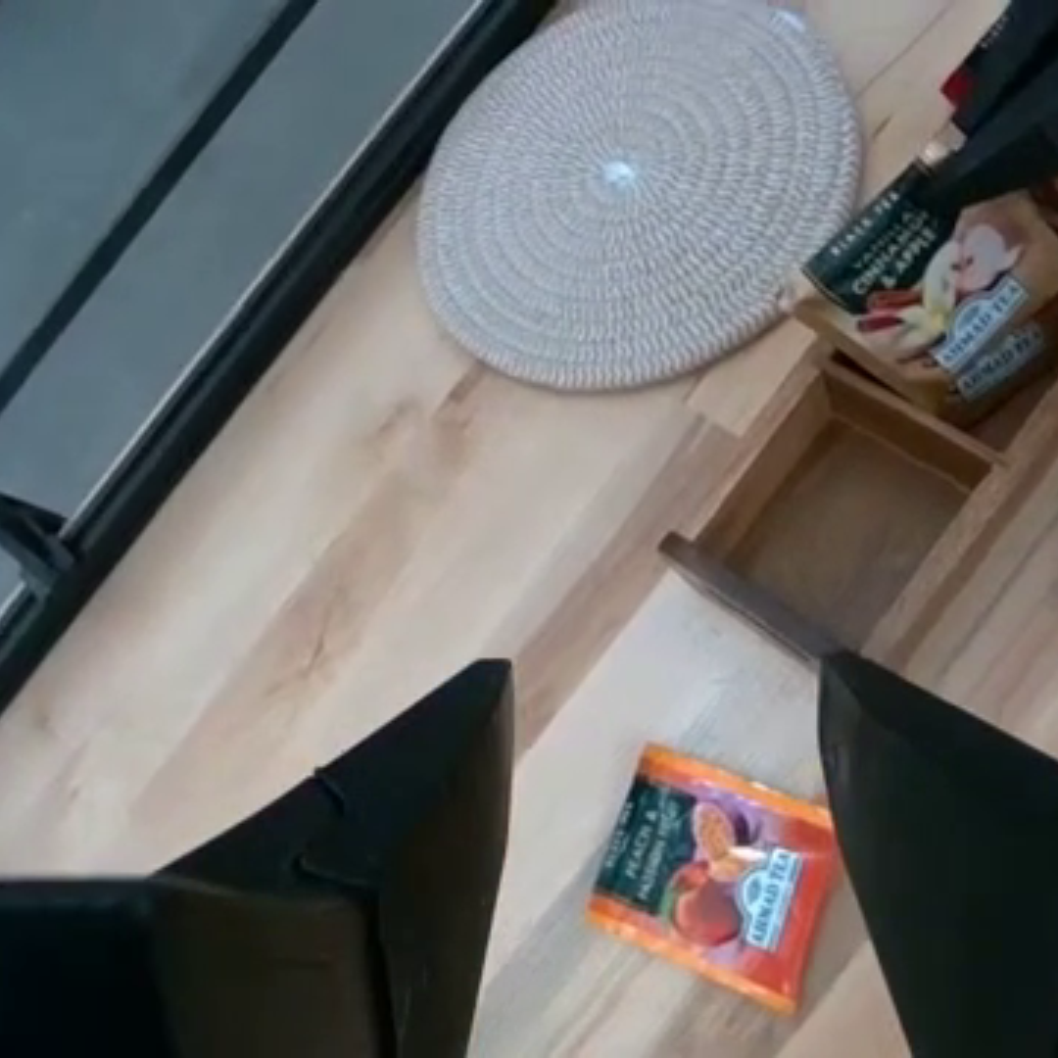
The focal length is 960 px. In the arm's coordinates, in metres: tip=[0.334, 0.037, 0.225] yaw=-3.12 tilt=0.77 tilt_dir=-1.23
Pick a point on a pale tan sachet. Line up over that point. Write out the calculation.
Pale tan sachet: pixel (924, 271)
Spot straight below the gripper: (826, 835)
Offset right in the image: about 0.050 m
Offset up in the image: about 0.156 m
Image right, in the arm's axes = (cos(yaw), sin(yaw)) = (cos(-3.12), sin(-3.12)) = (-1.000, -0.022)
Image up, in the arm's axes = (-sin(yaw), cos(yaw)) = (0.022, -1.000)
Move = offset right * image right + offset up * image up = 0.050 * (-1.000, -0.022) + 0.156 * (0.022, -1.000) = (-0.047, -0.157) m
Goal = tip + move = (0.334, 0.037) + (-0.047, -0.157) = (0.287, -0.120) m
Length of the move = sqrt((-0.047)^2 + (-0.157)^2) = 0.164 m
Already lined up (within 0.02 m)? 0.164 >= 0.02, so no
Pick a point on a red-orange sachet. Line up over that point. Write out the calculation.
Red-orange sachet: pixel (718, 880)
Spot straight below the gripper: (826, 835)
Offset right in the image: about -0.036 m
Offset up in the image: about -0.014 m
Image right, in the arm's axes = (cos(yaw), sin(yaw)) = (cos(-3.12), sin(-3.12)) = (-1.000, -0.022)
Image up, in the arm's axes = (-sin(yaw), cos(yaw)) = (0.022, -1.000)
Move = offset right * image right + offset up * image up = -0.036 * (-1.000, -0.022) + (-0.014) * (0.022, -1.000) = (0.036, 0.015) m
Goal = tip + move = (0.334, 0.037) + (0.036, 0.015) = (0.370, 0.052) m
Length of the move = sqrt(0.036^2 + 0.015^2) = 0.039 m
Already lined up (within 0.02 m)? 0.039 >= 0.02, so no
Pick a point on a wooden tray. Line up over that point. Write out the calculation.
Wooden tray: pixel (874, 486)
Spot straight below the gripper: (826, 835)
Offset right in the image: about 0.028 m
Offset up in the image: about 0.115 m
Image right, in the arm's axes = (cos(yaw), sin(yaw)) = (cos(-3.12), sin(-3.12)) = (-1.000, -0.022)
Image up, in the arm's axes = (-sin(yaw), cos(yaw)) = (0.022, -1.000)
Move = offset right * image right + offset up * image up = 0.028 * (-1.000, -0.022) + 0.115 * (0.022, -1.000) = (-0.025, -0.116) m
Goal = tip + move = (0.334, 0.037) + (-0.025, -0.116) = (0.309, -0.079) m
Length of the move = sqrt((-0.025)^2 + (-0.116)^2) = 0.119 m
Already lined up (within 0.02 m)? 0.119 >= 0.02, so no
